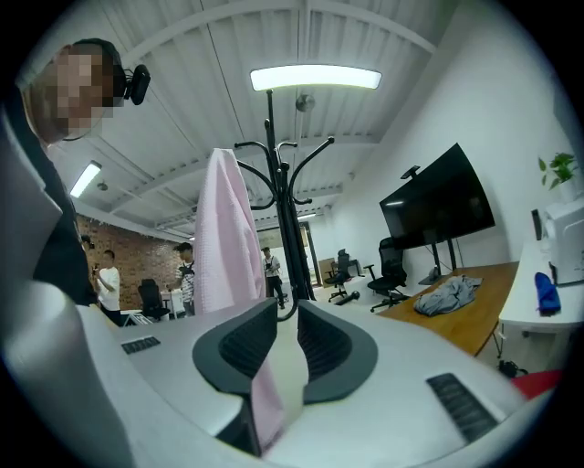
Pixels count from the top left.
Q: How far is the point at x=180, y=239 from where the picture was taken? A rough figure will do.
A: around 380 cm
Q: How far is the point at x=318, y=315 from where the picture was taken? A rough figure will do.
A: around 8 cm
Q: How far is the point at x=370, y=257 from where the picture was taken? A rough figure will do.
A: around 271 cm
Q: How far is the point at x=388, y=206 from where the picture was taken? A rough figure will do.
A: around 154 cm
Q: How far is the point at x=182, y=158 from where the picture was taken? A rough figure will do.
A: around 164 cm
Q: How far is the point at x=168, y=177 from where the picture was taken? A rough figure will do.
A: around 178 cm
